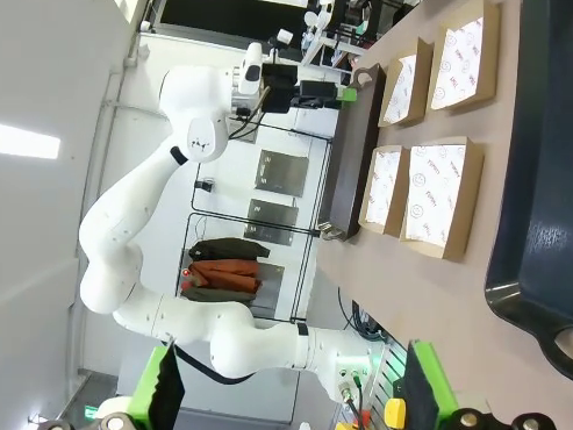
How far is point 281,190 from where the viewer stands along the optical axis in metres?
4.460

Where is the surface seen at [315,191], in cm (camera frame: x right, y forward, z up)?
(31.0, 449.8, 25.5)

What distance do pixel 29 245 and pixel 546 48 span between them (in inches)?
134.54

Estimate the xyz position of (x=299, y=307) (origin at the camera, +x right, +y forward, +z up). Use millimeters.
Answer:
(139, 4473, -994)

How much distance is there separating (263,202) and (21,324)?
265.8 cm

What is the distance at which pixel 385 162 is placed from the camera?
0.723m

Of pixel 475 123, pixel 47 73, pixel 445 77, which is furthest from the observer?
pixel 47 73

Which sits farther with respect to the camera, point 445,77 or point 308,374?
point 308,374

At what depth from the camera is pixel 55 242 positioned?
10.989 feet

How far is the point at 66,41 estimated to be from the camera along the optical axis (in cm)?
278.3

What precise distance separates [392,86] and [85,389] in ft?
15.735

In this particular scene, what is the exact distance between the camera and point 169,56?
170.84 inches

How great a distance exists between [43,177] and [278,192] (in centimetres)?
237.0

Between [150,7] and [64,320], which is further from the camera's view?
[150,7]

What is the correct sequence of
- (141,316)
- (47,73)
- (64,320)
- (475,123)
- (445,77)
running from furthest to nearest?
1. (64,320)
2. (47,73)
3. (141,316)
4. (445,77)
5. (475,123)

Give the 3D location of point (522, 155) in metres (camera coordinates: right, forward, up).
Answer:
(0.223, 0.354, 0.059)

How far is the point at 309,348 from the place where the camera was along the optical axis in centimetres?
96.0

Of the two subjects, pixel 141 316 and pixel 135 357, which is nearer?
pixel 141 316

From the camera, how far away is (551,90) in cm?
33.8

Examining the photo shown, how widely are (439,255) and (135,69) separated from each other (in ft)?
14.965

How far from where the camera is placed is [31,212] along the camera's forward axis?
284.3 cm

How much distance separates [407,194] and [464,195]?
0.616 feet

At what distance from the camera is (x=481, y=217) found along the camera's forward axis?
44.2cm
